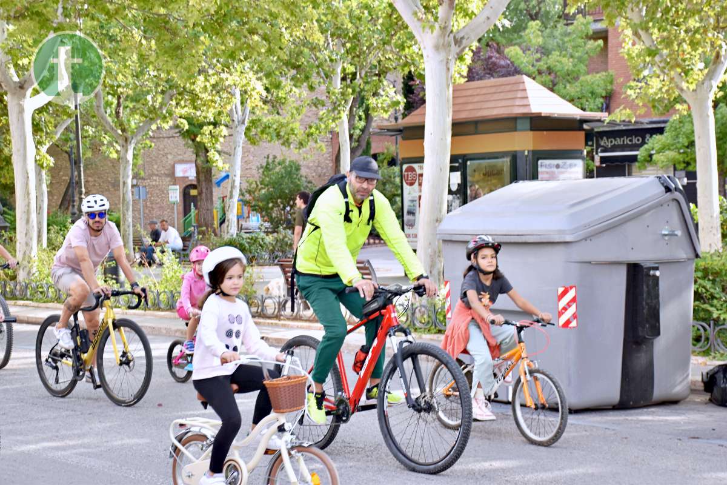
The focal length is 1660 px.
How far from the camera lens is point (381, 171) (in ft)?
218

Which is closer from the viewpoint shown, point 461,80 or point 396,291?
point 396,291

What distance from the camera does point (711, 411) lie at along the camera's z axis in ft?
43.2

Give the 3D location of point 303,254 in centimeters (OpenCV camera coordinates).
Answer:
(-38, 8, 1054)

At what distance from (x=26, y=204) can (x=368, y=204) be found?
21599mm

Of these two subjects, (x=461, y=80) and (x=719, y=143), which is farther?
(x=719, y=143)

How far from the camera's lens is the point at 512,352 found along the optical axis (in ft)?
36.8

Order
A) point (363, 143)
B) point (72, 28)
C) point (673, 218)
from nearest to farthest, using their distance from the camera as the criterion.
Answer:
point (673, 218) → point (72, 28) → point (363, 143)

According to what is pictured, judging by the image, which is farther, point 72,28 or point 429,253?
point 72,28

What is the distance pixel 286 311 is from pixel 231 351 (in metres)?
15.4

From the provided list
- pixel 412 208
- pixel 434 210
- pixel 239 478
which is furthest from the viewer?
pixel 412 208

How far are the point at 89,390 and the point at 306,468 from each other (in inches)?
320

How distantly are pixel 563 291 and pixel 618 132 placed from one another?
53382 mm

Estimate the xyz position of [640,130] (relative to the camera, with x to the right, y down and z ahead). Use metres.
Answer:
(10.60, -4.28, 63.38)

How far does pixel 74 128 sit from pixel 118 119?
18.4m

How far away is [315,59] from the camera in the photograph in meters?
40.7

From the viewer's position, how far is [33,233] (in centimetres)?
3146

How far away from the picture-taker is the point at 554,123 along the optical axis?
3258cm

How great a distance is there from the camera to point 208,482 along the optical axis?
7.87 m

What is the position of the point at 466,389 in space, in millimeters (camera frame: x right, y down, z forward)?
(571, 812, 9157)

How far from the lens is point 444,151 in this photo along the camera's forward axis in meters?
22.5

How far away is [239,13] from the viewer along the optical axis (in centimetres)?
2617

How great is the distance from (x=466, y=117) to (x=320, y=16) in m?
5.89
